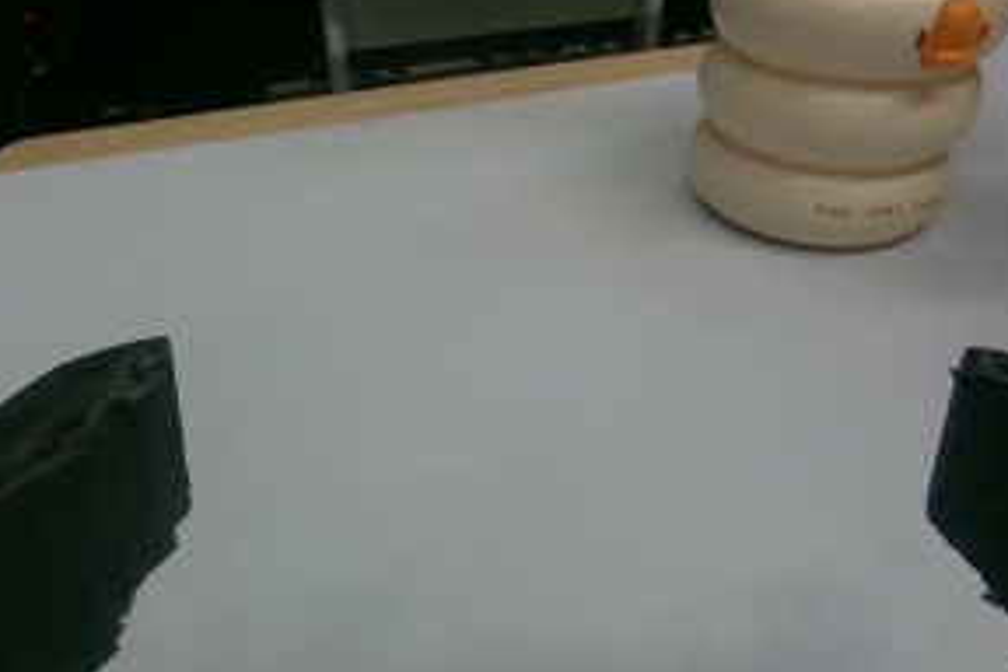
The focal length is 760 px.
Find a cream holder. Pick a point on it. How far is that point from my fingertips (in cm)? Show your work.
Where the fingertips would meet: at (555, 387), depth: about 11.2 cm
Cream holder: at (838, 78), depth: about 25.3 cm
Forward = object depth - fingertip depth = 25.3 - 11.2 = 14.1 cm
Right of the fingertips: about 10.8 cm
Down from the fingertips: about -9.5 cm
Distance = sqrt(forward^2 + right^2 + down^2) = sqrt(14.1^2 + 10.8^2 + (-9.5)^2) = 20.1 cm
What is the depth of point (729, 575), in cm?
18.1
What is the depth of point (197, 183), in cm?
34.5
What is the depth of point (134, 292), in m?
0.276
